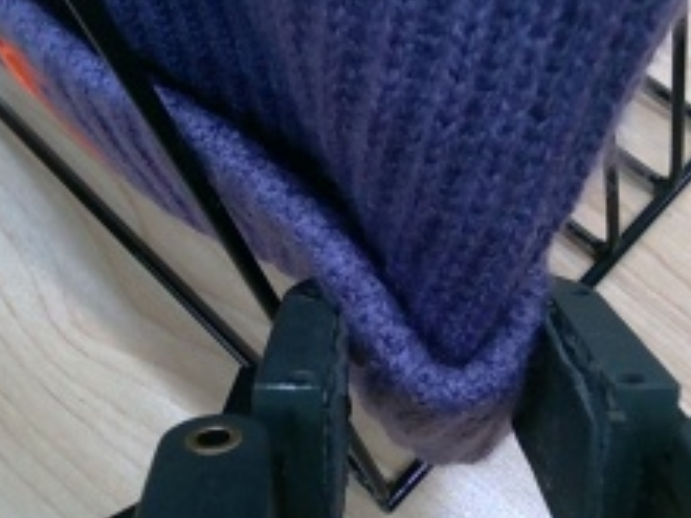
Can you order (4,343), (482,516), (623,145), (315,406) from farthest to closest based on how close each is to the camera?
(623,145) > (4,343) > (482,516) > (315,406)

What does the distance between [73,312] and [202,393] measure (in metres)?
0.04

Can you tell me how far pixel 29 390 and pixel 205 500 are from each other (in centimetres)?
14.1

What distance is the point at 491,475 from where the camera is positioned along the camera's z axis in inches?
6.60

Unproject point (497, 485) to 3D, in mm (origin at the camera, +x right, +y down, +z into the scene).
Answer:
(38, 57, 167)

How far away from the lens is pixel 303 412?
6.7cm

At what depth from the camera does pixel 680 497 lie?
0.06 meters

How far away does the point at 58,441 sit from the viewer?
17.2 centimetres

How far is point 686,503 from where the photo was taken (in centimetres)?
6.0

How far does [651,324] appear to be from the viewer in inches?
7.29

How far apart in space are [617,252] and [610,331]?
12.2 centimetres

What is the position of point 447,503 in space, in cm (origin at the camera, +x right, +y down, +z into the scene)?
(2.5, 6.0, 16.5)

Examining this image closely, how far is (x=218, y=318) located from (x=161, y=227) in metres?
0.03

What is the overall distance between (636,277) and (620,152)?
0.04 m

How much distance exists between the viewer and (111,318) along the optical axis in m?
0.19

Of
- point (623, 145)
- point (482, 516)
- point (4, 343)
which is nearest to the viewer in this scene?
point (482, 516)

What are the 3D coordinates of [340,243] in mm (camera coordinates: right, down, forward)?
(0, -2, 78)

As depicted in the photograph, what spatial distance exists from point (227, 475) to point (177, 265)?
5.56 inches

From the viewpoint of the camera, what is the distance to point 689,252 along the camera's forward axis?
0.640ft

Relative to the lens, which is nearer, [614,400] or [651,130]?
[614,400]

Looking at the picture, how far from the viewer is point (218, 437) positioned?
6.3 centimetres

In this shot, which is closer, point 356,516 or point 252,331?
point 356,516
